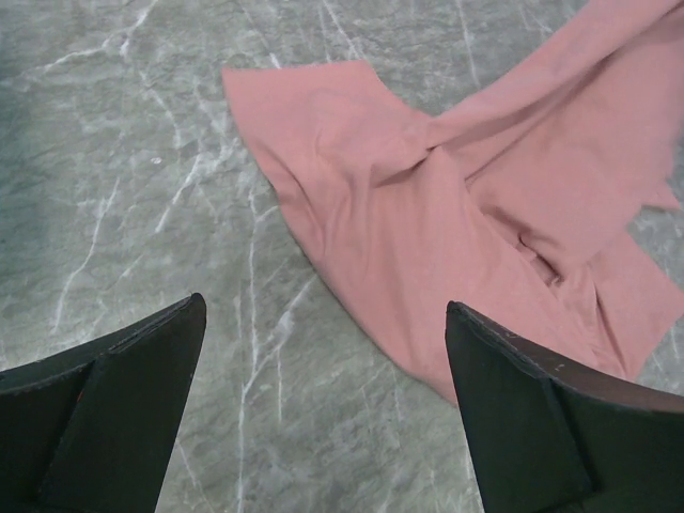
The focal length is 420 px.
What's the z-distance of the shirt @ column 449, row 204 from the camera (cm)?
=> ~42.5 centimetres
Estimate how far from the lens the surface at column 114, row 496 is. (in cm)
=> ~9.2 centimetres
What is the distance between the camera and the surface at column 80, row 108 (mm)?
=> ~355 millimetres
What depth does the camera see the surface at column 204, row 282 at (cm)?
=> ~34.5 centimetres
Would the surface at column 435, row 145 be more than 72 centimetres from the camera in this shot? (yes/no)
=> no
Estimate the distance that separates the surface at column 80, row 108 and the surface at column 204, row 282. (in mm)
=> ~186 millimetres
